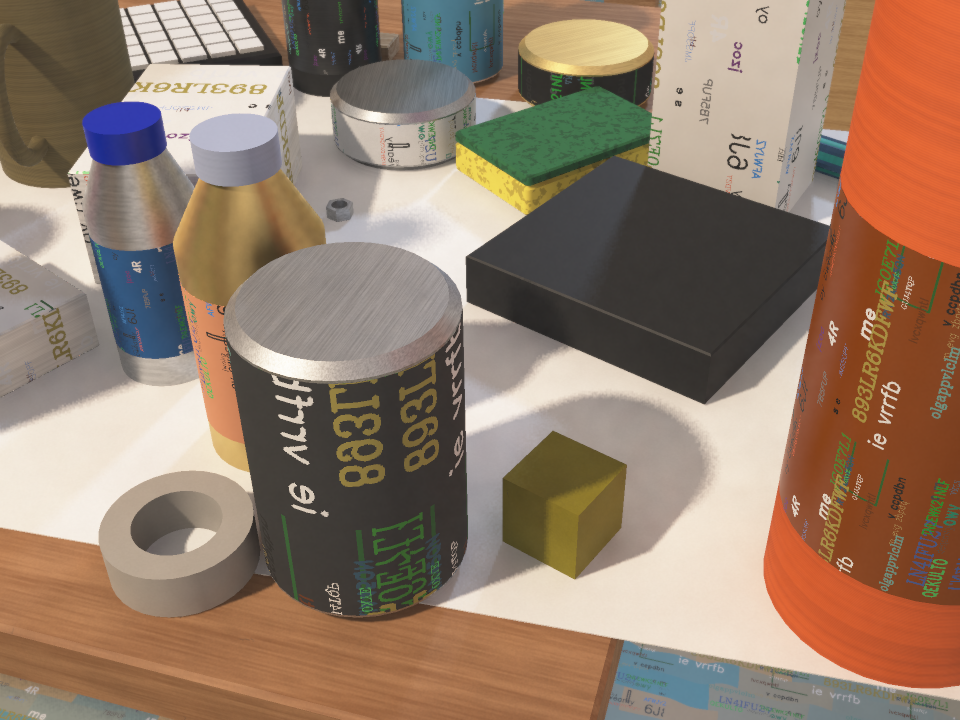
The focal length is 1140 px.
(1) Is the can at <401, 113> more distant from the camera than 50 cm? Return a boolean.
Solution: True
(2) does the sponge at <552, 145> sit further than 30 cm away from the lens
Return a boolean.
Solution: True
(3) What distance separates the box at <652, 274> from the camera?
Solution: Looks like 51.5 cm.
